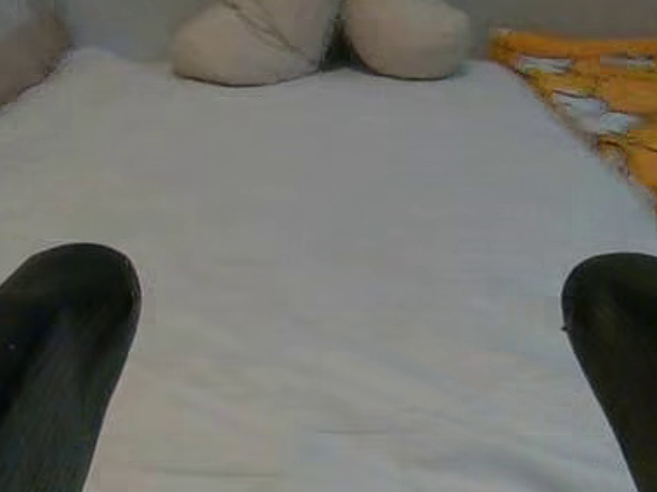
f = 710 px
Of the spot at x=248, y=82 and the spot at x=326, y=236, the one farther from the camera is the spot at x=248, y=82.
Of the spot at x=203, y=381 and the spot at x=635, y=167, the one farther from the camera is the spot at x=635, y=167.
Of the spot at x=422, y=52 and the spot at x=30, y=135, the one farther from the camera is the spot at x=422, y=52.
